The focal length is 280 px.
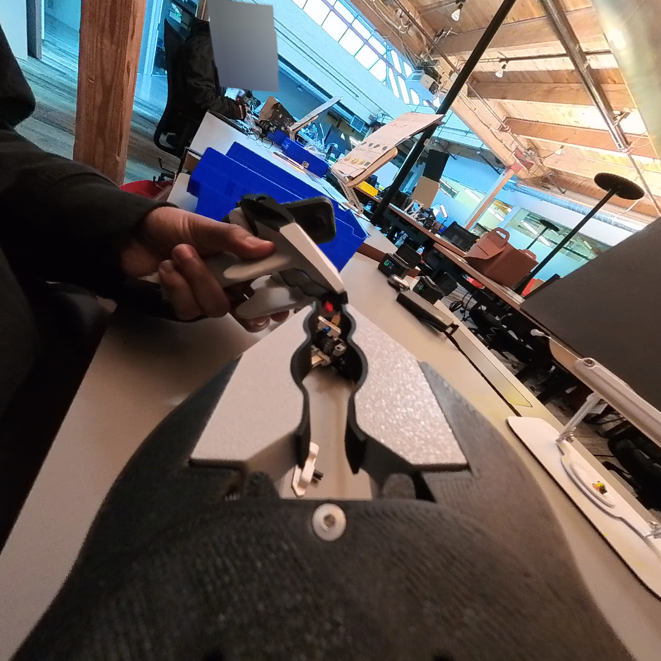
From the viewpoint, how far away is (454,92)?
4.489 ft

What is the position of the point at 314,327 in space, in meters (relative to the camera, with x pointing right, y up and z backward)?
(-0.007, 0.001, -0.126)

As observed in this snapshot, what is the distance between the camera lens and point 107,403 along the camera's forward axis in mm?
171

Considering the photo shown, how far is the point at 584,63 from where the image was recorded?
10.479 feet

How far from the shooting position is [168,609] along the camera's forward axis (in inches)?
1.59

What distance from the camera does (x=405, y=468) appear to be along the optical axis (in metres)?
0.06

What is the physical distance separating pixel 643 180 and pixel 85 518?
6914mm

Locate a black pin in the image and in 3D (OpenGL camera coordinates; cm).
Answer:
(317,476), at (-0.9, -10.5, -20.0)

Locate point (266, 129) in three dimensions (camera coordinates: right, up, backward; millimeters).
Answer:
(-474, 1491, -2058)

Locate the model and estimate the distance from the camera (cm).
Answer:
(327,343), 29.9 cm

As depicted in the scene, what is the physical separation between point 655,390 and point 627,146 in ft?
19.74

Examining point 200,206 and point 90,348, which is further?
point 200,206

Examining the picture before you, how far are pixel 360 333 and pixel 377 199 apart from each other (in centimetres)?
447.6

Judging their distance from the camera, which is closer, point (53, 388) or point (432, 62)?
point (53, 388)

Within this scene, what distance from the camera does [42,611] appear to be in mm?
105

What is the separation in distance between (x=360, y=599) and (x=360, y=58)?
22.973 ft

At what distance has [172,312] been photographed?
0.687ft

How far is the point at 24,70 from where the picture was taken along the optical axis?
2805 millimetres

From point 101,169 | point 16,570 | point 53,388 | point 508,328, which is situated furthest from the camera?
point 508,328
